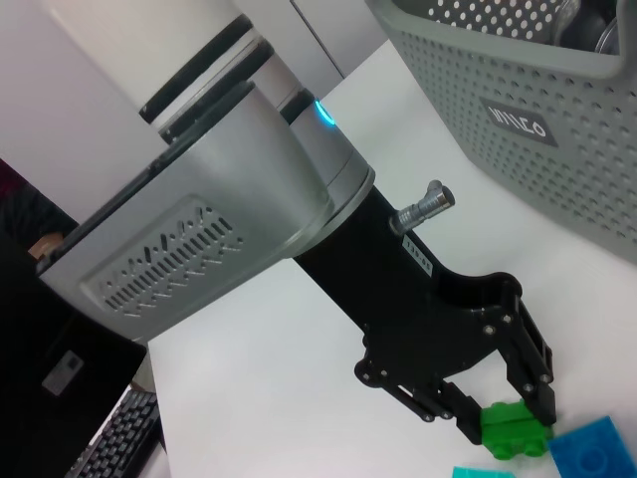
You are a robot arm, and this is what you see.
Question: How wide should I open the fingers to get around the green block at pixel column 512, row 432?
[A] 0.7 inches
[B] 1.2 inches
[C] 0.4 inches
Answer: [B] 1.2 inches

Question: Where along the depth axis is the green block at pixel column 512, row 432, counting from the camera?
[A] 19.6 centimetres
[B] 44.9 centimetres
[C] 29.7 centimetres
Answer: [C] 29.7 centimetres

